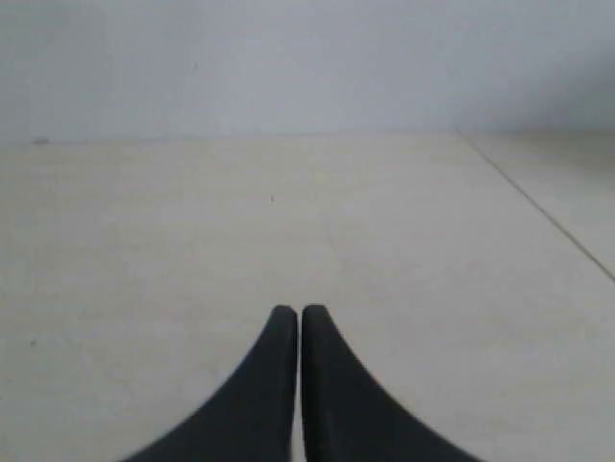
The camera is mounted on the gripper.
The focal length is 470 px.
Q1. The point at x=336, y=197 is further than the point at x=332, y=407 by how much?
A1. 46.7 cm

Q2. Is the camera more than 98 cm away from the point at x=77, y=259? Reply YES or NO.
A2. NO

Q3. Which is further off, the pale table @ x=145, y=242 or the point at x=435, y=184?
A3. the point at x=435, y=184

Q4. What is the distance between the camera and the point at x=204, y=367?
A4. 33.1 cm

